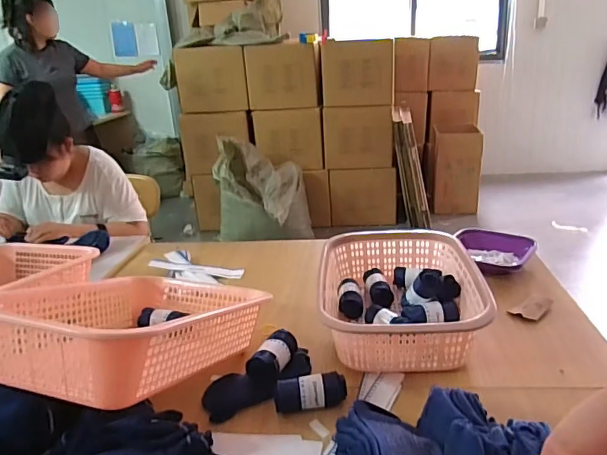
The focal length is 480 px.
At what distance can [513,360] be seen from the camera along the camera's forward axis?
766 mm

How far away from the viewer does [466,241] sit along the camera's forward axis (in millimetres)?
1143

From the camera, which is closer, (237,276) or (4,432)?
(4,432)

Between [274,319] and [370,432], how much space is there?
453mm

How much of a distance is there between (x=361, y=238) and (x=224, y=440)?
51.6cm

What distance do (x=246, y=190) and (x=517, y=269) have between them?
2100 millimetres

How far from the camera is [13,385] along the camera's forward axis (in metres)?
0.613

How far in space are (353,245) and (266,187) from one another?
1939 mm

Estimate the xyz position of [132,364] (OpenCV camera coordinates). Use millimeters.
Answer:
(-194, 156, 564)

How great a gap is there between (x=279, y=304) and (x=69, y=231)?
0.834 m

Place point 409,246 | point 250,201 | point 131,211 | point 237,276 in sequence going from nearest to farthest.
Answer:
point 409,246 → point 237,276 → point 131,211 → point 250,201

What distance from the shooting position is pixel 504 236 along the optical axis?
110.3cm

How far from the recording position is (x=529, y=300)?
2.906 feet

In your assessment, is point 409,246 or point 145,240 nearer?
point 409,246

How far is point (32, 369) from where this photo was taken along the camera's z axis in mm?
612

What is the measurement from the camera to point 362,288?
98.0 cm

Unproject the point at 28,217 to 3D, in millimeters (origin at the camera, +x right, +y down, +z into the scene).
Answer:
(-879, -31, 1604)

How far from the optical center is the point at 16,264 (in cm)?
112.5

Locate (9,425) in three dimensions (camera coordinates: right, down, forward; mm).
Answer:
(-352, 238, 603)

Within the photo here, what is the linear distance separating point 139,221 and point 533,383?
1254 mm

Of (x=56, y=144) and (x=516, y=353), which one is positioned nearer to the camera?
(x=516, y=353)

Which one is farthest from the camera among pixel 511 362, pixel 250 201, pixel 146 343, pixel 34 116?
pixel 250 201

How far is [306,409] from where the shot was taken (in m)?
0.688
